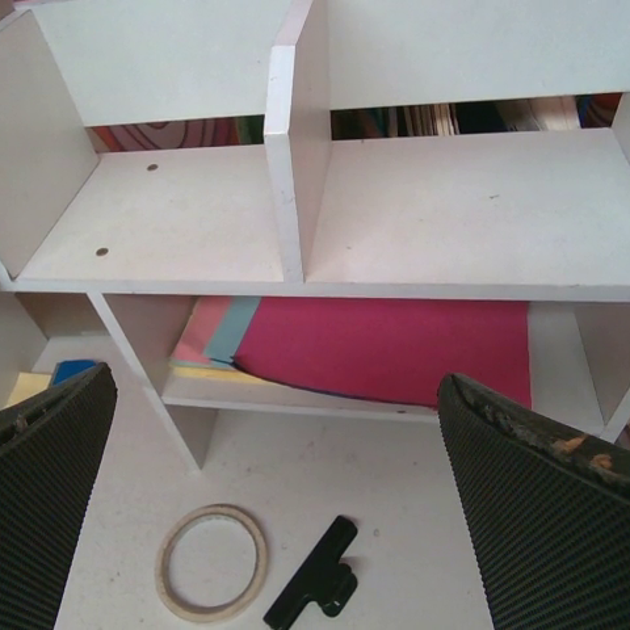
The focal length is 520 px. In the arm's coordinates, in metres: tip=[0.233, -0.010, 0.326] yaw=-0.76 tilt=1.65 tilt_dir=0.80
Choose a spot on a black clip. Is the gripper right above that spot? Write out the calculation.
Black clip: pixel (324, 580)
Going straight down, the gripper lands at: (305, 496)
Error right in the picture ≈ -0.012 m (as if seen from straight overhead; perspective puts the point's pixel right of the landing spot)
Error up in the picture ≈ 0.043 m (as if seen from straight overhead; perspective puts the point's pixel below the landing spot)
Picture right, in the arm's axes = (cos(yaw), sin(yaw)) = (cos(-0.76), sin(-0.76)) = (0.725, -0.689)
Picture up, in the arm's axes = (-sin(yaw), cos(yaw)) = (0.689, 0.725)
Move = error right × picture right + error up × picture up = -0.012 × (0.725, -0.689) + 0.043 × (0.689, 0.725) = (0.021, 0.039) m
Goal = tip + move = (0.233, -0.010) + (0.021, 0.039) = (0.254, 0.029) m
Length of the move = √(0.021² + 0.039²) = 0.044 m
Lined up (within 0.02 m)? 0.044 ≥ 0.02, so no
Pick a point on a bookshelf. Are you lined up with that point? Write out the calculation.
Bookshelf: pixel (578, 222)
Going straight down, the gripper lands at: (305, 496)
Error right in the picture ≈ 0.153 m
Error up in the picture ≈ 0.143 m
Picture right, in the arm's axes = (cos(yaw), sin(yaw)) = (cos(-0.76), sin(-0.76)) = (0.725, -0.689)
Picture up, in the arm's axes = (-sin(yaw), cos(yaw)) = (0.689, 0.725)
Move = error right × picture right + error up × picture up = 0.153 × (0.725, -0.689) + 0.143 × (0.689, 0.725) = (0.209, -0.002) m
Goal = tip + move = (0.233, -0.010) + (0.209, -0.002) = (0.442, -0.012) m
Length of the move = √(0.209² + (-0.002)²) = 0.209 m
Lined up (within 0.02 m)? 0.209 ≥ 0.02, so no
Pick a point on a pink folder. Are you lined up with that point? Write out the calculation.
Pink folder: pixel (385, 351)
Going straight down, the gripper lands at: (305, 496)
Error right in the picture ≈ 0.050 m
Error up in the picture ≈ 0.159 m
Picture right, in the arm's axes = (cos(yaw), sin(yaw)) = (cos(-0.76), sin(-0.76)) = (0.725, -0.689)
Picture up, in the arm's axes = (-sin(yaw), cos(yaw)) = (0.689, 0.725)
Move = error right × picture right + error up × picture up = 0.050 × (0.725, -0.689) + 0.159 × (0.689, 0.725) = (0.146, 0.081) m
Goal = tip + move = (0.233, -0.010) + (0.146, 0.081) = (0.379, 0.071) m
Length of the move = √(0.146² + 0.081²) = 0.167 m
Lined up (within 0.02 m)? 0.167 ≥ 0.02, so no
